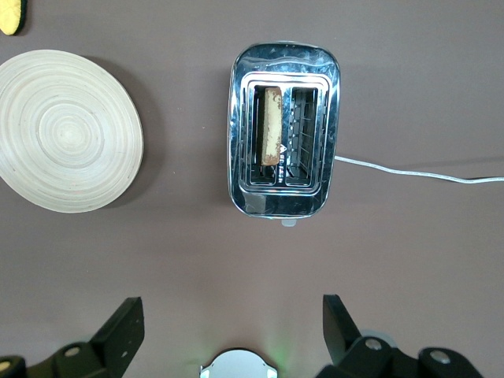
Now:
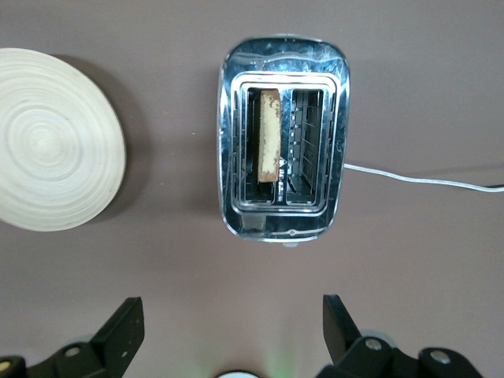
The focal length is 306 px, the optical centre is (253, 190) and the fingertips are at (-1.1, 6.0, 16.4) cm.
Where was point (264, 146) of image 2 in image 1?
[268, 133]
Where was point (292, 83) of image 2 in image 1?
[292, 82]
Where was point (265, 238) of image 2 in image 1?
[267, 215]
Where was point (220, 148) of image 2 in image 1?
[230, 136]
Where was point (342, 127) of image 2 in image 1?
[334, 120]
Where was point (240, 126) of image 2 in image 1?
[247, 117]
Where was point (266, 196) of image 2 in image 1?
[268, 179]
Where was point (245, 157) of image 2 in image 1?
[251, 144]
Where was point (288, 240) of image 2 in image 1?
[287, 217]
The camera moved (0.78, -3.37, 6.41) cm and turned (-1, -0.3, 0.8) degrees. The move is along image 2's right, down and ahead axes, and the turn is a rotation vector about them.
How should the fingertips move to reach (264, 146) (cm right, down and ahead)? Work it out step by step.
Same point in image 1: (268, 133)
Lens distortion: small
Without the rotation = (268, 133) rotated by (1, 0.3, -0.8) degrees = (269, 127)
Parallax in y = 127 - 146 = -19 px
Pixels from centre = 127 - 190 = -63 px
Depth = (focal length · move down - pixels from centre · move ahead) / parallax = (306 · (-3.37) - (-63) · 6.41) / (-19) = (-1031.22 - (-403.83)) / (-19) = -627.39 / (-19) = 33.0 cm
Right of the camera = (x - centre x) · depth / focal length = (264 - 253) · 33.0 / 306 = 1.2 cm
Down from the camera = (y - centre y) · depth / focal length = (146 - 190) · 33.0 / 306 = -4.7 cm
From the fingertips = (right, down, depth) - fingertips = (1.2, -4.7, 33.0) - (-1.1, 6.0, 16.4) = (2.3, -10.7, 16.6) cm
Would the fingertips close on that exact spot? no
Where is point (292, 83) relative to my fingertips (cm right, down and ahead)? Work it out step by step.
Same point in image 1: (292, 82)
Lens distortion: small
Without the rotation = (292, 82) rotated by (1, 0.3, -0.8) degrees = (292, 75)
Parallax in y = 75 - 83 = -8 px, too small to triangulate
Estimated depth ≈ 34.8 cm
Right of the camera = (x - centre x) · depth / focal length = (292 - 253) · 34.8 / 306 = 4.4 cm
Down from the camera = (y - centre y) · depth / focal length = (83 - 190) · 34.8 / 306 = -12.2 cm
From the fingertips = (right, down, depth) - fingertips = (4.4, -12.2, 34.8) - (-1.1, 6.0, 16.4) = (5.5, -18.2, 18.4) cm
Would the fingertips close on that exact spot? no
